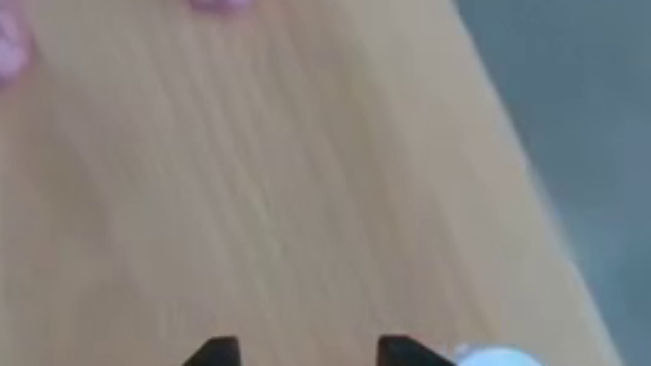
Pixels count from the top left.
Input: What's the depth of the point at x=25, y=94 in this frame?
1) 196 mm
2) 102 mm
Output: 1
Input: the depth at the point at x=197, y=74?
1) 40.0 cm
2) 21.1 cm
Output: 2
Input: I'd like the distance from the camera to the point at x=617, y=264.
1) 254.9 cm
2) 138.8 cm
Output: 2
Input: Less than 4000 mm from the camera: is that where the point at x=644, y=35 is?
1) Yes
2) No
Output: 1
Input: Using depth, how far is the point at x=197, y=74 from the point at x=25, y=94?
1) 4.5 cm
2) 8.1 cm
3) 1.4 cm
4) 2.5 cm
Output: 1
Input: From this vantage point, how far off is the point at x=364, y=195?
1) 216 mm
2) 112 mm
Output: 1
